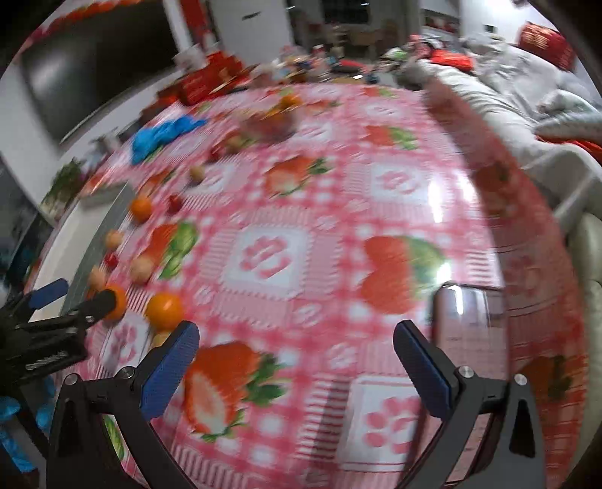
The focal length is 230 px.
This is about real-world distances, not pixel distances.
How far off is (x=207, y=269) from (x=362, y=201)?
17.2 cm

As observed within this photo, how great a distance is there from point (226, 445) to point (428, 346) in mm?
152

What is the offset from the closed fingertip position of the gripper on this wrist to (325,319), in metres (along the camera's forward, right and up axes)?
(0.041, 0.022, -0.011)

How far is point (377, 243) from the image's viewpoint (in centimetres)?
20.0

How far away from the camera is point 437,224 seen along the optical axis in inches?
7.89

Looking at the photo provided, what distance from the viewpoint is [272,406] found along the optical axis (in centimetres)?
13.8

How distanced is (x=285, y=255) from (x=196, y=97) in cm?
223.4

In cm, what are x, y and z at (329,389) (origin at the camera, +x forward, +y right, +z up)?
(14.1, 2.4, -9.1)

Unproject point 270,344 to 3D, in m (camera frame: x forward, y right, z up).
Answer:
(0.165, -0.018, -0.065)

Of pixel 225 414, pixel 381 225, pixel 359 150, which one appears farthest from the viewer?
pixel 359 150

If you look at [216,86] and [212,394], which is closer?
[212,394]

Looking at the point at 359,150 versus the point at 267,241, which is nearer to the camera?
the point at 267,241

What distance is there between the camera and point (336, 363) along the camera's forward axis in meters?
0.150

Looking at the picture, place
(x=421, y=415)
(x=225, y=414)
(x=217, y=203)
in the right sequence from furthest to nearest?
(x=217, y=203) → (x=225, y=414) → (x=421, y=415)

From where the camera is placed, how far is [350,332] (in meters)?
0.161

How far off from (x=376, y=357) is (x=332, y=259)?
9.0cm

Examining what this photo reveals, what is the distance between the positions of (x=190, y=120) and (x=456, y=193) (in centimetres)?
60.7

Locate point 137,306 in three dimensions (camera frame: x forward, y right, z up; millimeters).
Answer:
(202, -168, -53)

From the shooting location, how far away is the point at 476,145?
0.235 meters

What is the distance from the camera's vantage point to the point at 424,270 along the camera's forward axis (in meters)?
0.177

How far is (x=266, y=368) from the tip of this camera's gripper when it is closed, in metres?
0.056

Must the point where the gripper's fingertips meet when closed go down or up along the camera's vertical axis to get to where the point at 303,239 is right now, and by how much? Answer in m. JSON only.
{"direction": "up", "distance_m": 0.054}

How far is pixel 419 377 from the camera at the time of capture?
7.6 centimetres

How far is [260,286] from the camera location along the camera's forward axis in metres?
0.194

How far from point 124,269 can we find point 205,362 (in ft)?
0.575

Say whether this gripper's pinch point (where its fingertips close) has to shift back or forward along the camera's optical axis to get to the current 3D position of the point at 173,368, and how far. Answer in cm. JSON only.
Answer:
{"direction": "back", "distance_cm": 5.2}

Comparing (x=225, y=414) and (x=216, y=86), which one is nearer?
(x=225, y=414)
